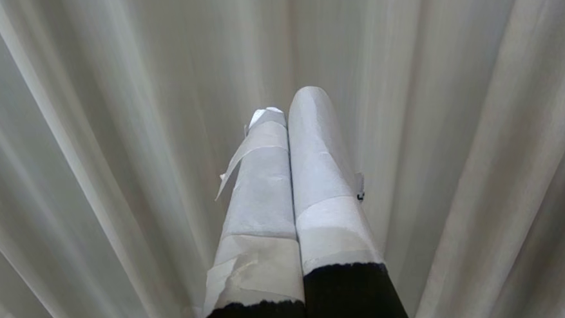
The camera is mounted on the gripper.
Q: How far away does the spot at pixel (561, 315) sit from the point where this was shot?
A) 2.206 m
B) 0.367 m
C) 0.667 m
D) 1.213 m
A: C
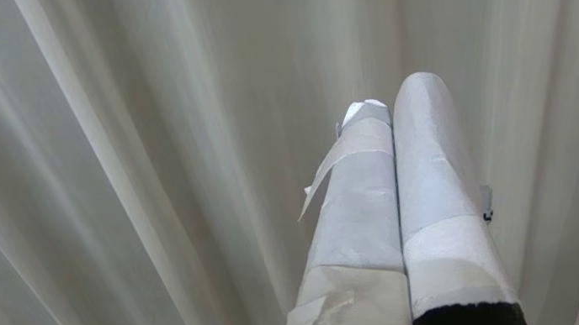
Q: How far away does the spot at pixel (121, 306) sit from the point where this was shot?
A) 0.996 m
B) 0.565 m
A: A
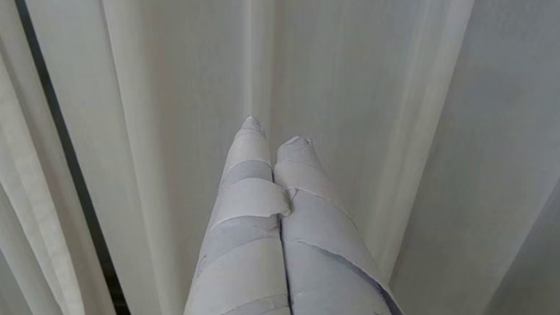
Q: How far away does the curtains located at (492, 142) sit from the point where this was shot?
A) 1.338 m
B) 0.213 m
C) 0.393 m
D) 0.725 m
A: D
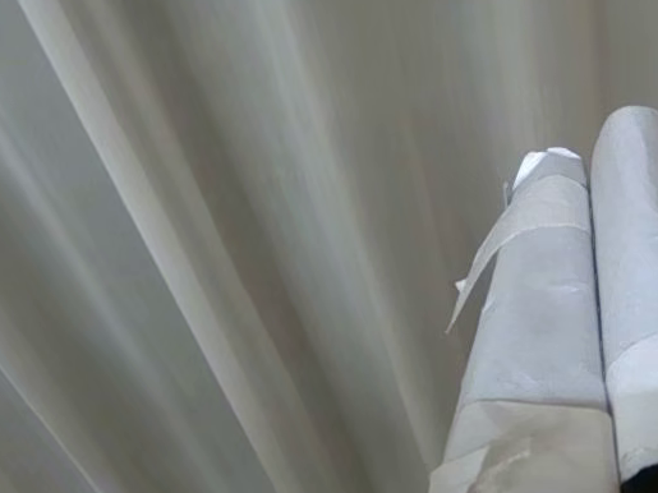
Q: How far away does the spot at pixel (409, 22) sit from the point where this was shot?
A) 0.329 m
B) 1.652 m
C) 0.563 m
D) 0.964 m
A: C
